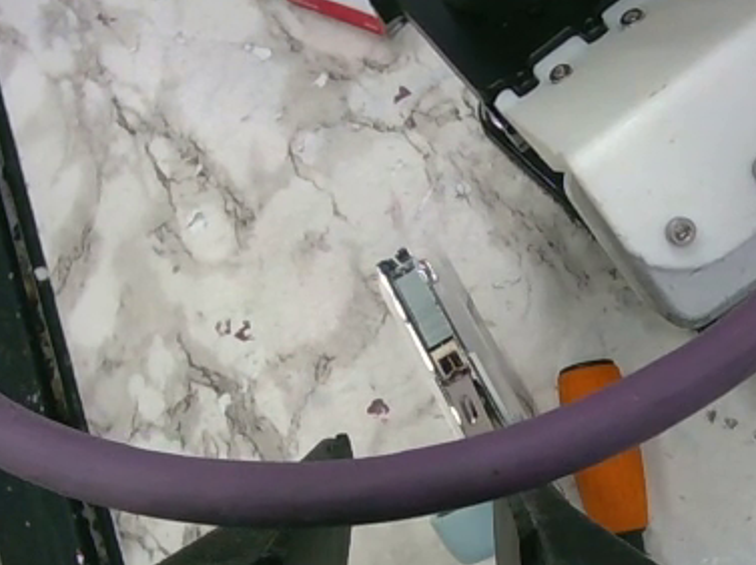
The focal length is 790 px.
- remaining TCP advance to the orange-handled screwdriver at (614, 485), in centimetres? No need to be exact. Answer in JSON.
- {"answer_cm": 7}
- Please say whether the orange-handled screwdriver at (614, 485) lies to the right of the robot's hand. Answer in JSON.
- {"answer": true}
